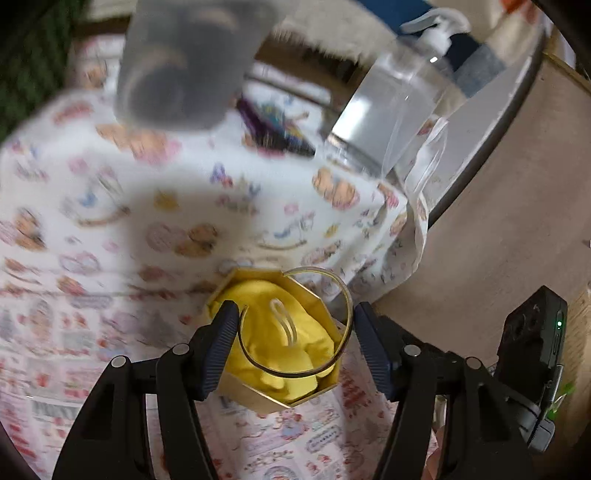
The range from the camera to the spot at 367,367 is 23.6 centimeters.
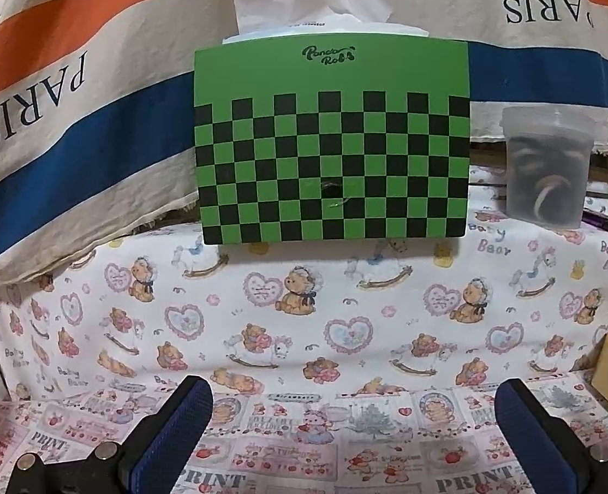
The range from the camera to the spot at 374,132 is 18.6 centimeters.
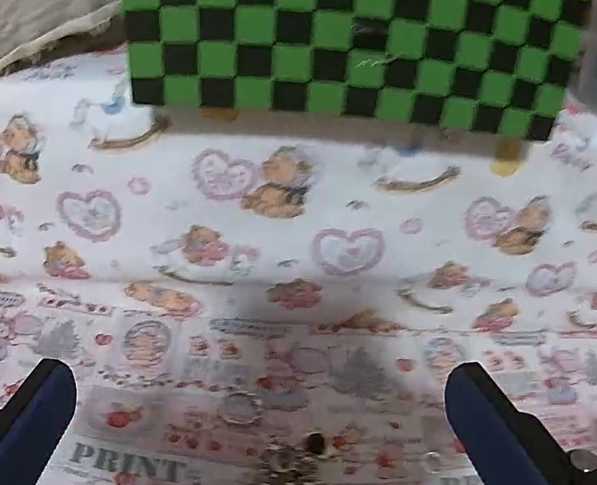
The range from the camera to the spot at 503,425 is 8.1 centimeters.
